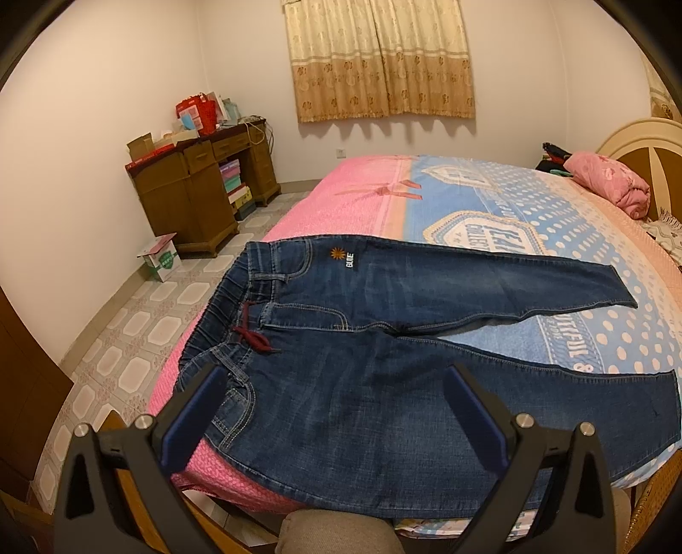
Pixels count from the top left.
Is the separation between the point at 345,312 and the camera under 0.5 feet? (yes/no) No.
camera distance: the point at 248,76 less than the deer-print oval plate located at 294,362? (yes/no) I can't find the deer-print oval plate in this picture.
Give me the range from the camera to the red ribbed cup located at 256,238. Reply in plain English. I don't see any red ribbed cup in this image.
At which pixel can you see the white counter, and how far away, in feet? The camera can't see the white counter from here.
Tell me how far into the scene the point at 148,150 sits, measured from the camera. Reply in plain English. The camera is separated from the point at 148,150 by 4.1 feet.
